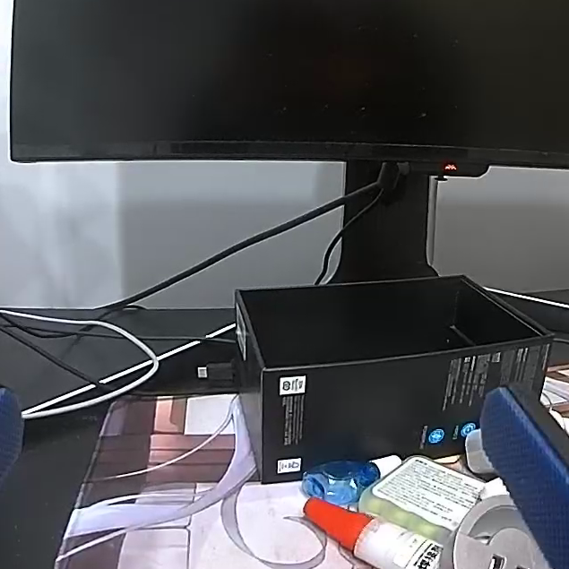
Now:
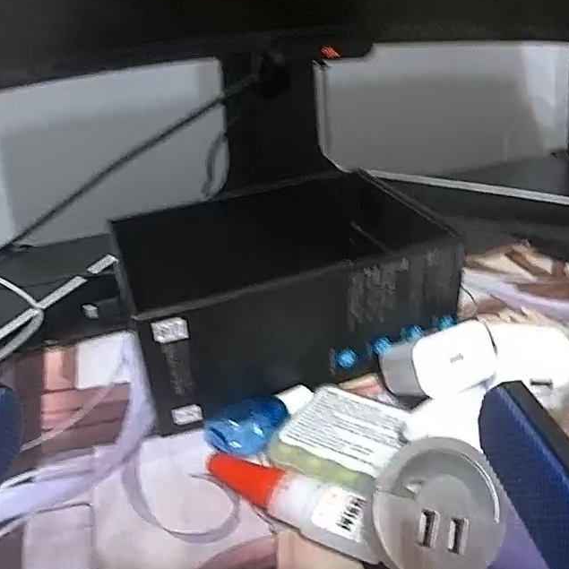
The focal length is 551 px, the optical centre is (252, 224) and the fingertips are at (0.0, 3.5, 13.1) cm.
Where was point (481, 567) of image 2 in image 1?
out of view
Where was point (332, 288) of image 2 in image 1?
[431, 370]
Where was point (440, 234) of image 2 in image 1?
[530, 335]
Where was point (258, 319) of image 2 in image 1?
[361, 390]
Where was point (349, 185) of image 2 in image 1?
[451, 287]
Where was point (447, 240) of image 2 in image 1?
[536, 340]
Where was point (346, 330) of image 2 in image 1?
[439, 409]
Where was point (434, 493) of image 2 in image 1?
[503, 542]
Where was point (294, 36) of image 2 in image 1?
[409, 149]
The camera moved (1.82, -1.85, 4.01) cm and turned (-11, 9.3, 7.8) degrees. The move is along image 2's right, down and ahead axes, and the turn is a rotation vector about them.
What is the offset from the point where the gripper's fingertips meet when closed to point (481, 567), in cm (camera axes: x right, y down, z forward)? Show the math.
In image 1: out of view, so can't triangulate
Depth ≈ 15.7 cm
Right of the camera ≈ 8.2 cm
Down from the camera ≈ 12.3 cm
Offset = (right, down, depth) - fingertips = (8.2, 12.3, 15.7) - (0.0, 3.5, 13.1) = (8.2, 8.8, 2.6) cm
Between the fingers? no
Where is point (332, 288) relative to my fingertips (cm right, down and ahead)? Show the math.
In image 1: (431, 370)
Lens distortion: too large to triangulate
Depth ≈ 25.5 cm
Right of the camera = (x - centre x) · depth / focal length = (332 - 252) · 25.5 / 551 = 3.7 cm
Down from the camera = (y - centre y) · depth / focal length = (288 - 224) · 25.5 / 551 = 3.0 cm
Offset = (right, down, depth) - fingertips = (3.7, 3.0, 25.5) - (0.0, 3.5, 13.1) = (3.7, -0.5, 12.4) cm
Between the fingers? no
